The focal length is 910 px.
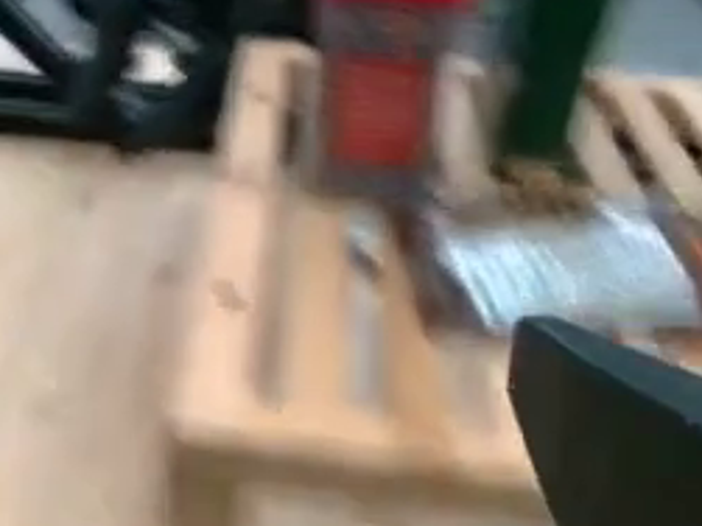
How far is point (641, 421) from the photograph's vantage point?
0.296ft

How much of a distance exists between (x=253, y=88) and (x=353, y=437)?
0.626 feet

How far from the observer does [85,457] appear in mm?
419

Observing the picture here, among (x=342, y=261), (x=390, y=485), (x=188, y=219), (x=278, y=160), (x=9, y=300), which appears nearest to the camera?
(x=390, y=485)

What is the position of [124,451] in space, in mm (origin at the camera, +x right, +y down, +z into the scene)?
(-109, 91, 426)

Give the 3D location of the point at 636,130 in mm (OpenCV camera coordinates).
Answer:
(109, -53, 383)

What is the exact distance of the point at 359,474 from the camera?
22.6 centimetres

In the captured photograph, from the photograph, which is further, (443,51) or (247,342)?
(443,51)

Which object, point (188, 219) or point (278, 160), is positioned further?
point (188, 219)

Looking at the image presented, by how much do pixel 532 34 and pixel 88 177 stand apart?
371 mm

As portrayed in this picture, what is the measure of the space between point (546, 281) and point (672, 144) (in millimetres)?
129

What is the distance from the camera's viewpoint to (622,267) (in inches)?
11.52

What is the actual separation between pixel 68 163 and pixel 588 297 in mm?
444

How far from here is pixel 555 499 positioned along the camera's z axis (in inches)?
4.14

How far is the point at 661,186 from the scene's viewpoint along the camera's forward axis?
0.350 m

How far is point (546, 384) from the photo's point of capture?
106 mm

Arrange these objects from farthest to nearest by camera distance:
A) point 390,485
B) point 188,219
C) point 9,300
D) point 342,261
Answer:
1. point 188,219
2. point 9,300
3. point 342,261
4. point 390,485

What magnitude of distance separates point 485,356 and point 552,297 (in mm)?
38

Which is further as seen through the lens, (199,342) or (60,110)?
(60,110)

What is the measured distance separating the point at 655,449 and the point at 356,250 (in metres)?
0.195

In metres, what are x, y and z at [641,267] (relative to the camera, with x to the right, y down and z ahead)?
(0.084, 0.001, 0.294)

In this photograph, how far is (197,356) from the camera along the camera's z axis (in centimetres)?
23.4

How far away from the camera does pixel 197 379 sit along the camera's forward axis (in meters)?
0.229
